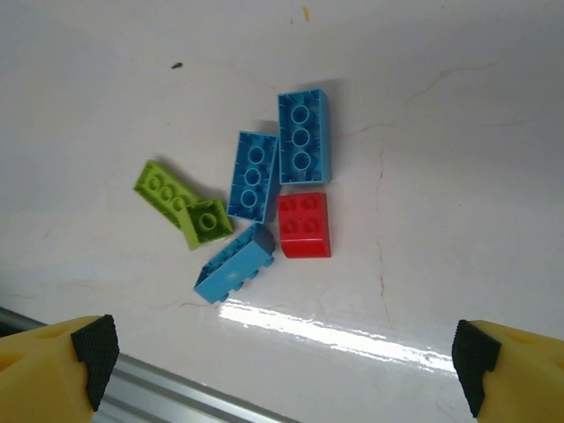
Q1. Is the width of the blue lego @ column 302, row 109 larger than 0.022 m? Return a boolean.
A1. true

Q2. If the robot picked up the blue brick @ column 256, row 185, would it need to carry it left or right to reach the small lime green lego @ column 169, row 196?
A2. left

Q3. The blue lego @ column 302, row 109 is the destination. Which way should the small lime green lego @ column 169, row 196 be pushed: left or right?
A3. right

